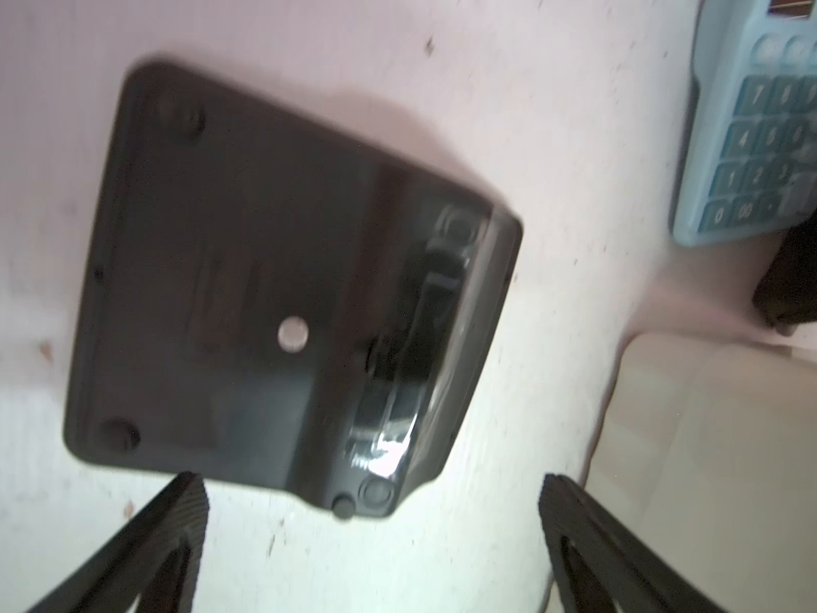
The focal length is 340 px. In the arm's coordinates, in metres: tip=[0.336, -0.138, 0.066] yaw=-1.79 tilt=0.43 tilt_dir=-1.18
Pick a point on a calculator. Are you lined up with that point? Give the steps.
Calculator: at (785, 60)
Spot straight below the gripper: (368, 449)
Offset right in the picture ≈ 0.201 m
Offset up in the picture ≈ 0.134 m
Picture right, in the arm's axes = (cos(yaw), sin(yaw)) = (cos(-1.79), sin(-1.79)) = (-0.217, -0.976)
Picture up, in the arm's axes = (-sin(yaw), cos(yaw)) = (0.976, -0.217)
Move = offset right * picture right + offset up * picture up = 0.201 * (-0.217, -0.976) + 0.134 * (0.976, -0.217) = (0.087, -0.225) m
New position = tip + move = (0.336, -0.138) + (0.087, -0.225) = (0.423, -0.363) m
Distance to move = sqrt(0.087^2 + (-0.225)^2) = 0.241 m
Lined up (within 0.02 m)? 0.241 >= 0.02, so no
